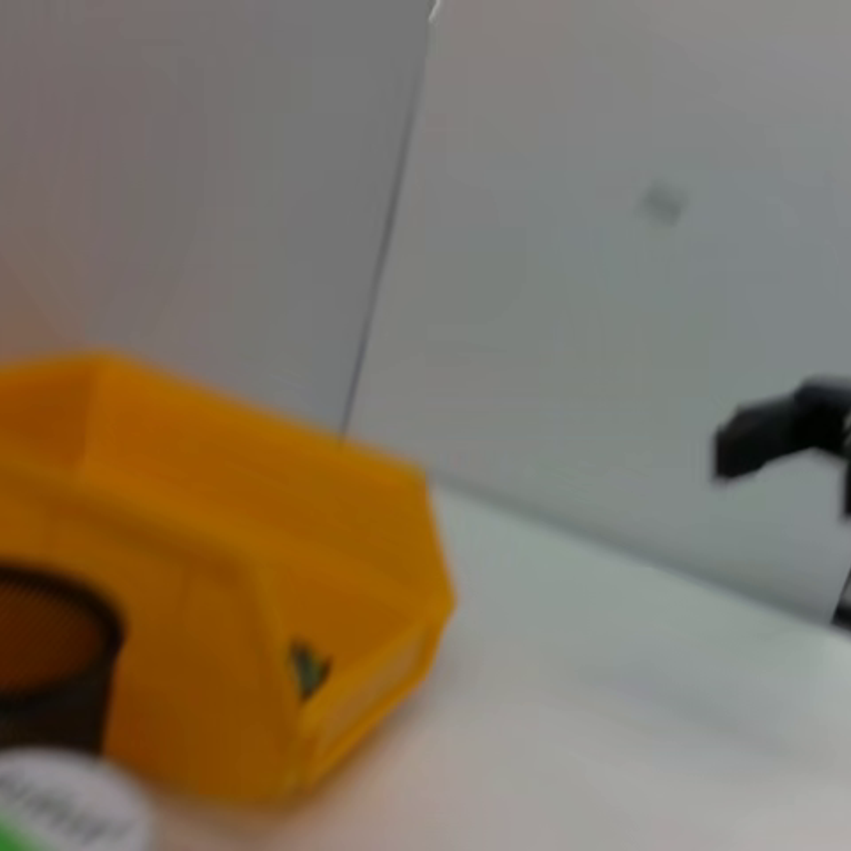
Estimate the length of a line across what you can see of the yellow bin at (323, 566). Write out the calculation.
True size ≈ 17.1 cm
Edge pixels: (113, 755), (243, 406)
Apparent size = √((243 − 113)² + (755 − 406)²) = 372 px
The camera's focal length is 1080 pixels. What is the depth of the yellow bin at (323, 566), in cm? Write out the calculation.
Depth = focal length × true size / apparent size = 1080 × 17.1 / 372 = 49.6 cm
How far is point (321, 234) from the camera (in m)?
0.73
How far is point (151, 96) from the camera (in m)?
0.53
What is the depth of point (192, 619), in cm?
39.4
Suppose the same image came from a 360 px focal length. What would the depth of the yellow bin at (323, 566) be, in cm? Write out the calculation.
Depth = focal length × true size / apparent size = 360 × 17.1 / 372 = 16.5 cm
